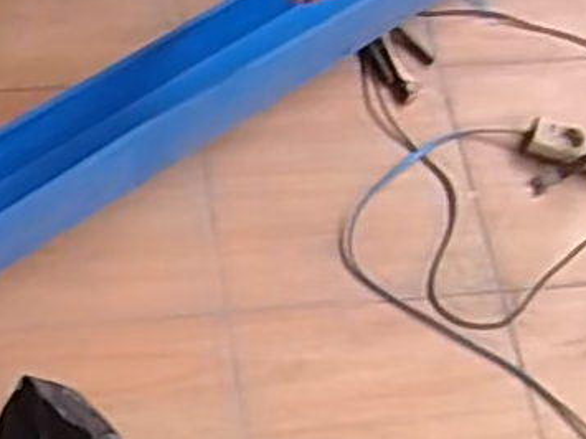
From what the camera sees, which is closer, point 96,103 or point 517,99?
point 96,103

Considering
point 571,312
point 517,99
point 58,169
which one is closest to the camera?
point 58,169

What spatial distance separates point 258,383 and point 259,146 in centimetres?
36.2

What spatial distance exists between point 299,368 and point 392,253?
220 mm

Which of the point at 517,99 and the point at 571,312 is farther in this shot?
the point at 517,99

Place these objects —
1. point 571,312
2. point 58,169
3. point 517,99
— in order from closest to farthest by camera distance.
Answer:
point 58,169, point 571,312, point 517,99

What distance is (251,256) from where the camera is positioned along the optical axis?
1.409 m

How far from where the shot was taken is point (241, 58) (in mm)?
1348

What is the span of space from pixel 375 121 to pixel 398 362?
1.218 feet

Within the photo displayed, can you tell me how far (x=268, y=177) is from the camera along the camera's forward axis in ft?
4.814

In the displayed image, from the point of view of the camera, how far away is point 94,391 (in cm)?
127.4

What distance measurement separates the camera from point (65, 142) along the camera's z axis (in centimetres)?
126.3

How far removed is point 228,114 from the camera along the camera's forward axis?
1373 millimetres

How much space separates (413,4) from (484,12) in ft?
0.592

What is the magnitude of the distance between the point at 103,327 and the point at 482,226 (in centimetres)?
55.8

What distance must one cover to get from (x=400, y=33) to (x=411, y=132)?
16.2 centimetres

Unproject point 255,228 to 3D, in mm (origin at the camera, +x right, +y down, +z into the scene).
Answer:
(-55, 13, 1430)

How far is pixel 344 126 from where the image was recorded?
1.519 meters

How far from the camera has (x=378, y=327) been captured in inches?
54.48

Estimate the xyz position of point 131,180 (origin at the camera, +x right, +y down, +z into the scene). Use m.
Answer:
(-0.212, -0.051, 1.317)

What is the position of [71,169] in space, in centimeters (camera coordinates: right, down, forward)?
(-27.4, -6.3, 123.8)

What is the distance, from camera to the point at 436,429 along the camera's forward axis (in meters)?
1.334
